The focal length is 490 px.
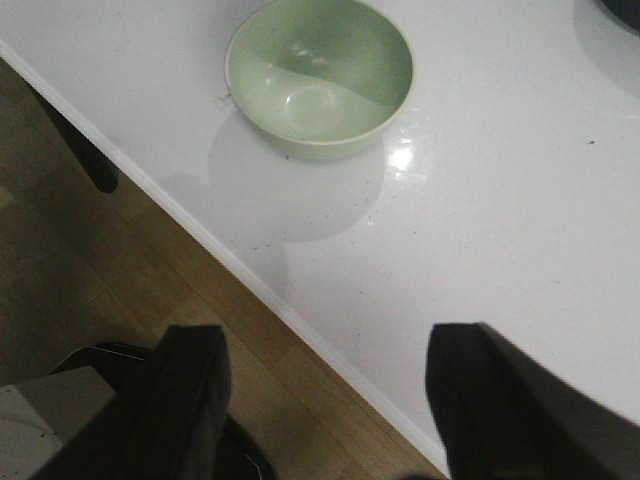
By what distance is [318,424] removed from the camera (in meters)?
1.021

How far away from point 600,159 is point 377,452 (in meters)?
0.804

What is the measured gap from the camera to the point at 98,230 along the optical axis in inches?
46.09

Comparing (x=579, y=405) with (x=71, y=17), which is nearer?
(x=579, y=405)

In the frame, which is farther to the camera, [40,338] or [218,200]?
[40,338]

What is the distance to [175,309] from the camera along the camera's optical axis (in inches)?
43.37

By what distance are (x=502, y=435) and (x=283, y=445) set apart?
3.328 ft

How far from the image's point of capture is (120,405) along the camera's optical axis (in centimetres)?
8.3

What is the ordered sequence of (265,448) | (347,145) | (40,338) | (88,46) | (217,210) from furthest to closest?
(40,338) > (265,448) > (88,46) > (217,210) > (347,145)

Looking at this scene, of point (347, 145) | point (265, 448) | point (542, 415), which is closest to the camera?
point (542, 415)

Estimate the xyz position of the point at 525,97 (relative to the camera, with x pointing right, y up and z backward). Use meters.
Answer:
(0.174, 0.109, -0.414)

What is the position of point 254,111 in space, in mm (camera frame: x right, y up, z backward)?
(-47, 88, -370)

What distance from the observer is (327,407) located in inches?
40.68

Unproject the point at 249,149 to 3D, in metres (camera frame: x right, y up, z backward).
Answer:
(-0.052, 0.061, -0.384)

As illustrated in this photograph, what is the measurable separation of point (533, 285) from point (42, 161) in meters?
1.239

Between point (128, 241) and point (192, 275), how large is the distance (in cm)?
17.7

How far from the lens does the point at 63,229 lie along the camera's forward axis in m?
1.169

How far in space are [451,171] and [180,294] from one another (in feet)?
2.833

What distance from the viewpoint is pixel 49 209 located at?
1188 millimetres

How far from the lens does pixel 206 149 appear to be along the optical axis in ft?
1.253

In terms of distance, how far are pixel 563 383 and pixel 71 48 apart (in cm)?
45.2

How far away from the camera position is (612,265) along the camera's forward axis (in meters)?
0.355
